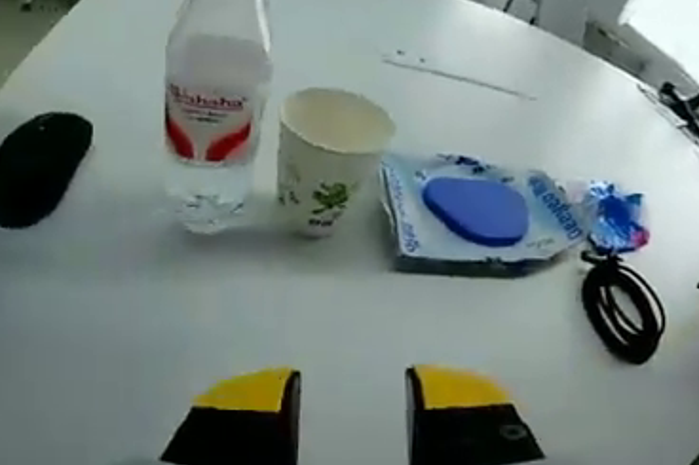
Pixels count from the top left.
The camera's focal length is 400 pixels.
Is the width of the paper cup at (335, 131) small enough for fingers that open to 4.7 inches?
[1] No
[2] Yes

[2]

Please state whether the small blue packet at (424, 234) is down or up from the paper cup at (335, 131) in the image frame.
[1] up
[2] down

[2]

